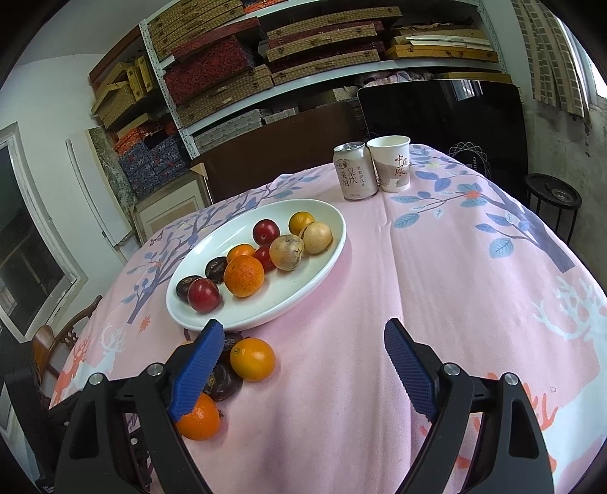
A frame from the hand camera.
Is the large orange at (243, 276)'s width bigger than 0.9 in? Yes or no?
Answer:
Yes.
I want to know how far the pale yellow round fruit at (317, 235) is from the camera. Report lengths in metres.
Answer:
0.275 m from the camera.
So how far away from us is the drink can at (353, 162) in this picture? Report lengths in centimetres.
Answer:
34.3 cm from the camera.
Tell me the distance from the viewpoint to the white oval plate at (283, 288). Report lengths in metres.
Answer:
The white oval plate at (283, 288) sits about 0.260 m away.
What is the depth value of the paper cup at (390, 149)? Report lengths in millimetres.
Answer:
I'd say 309 mm.
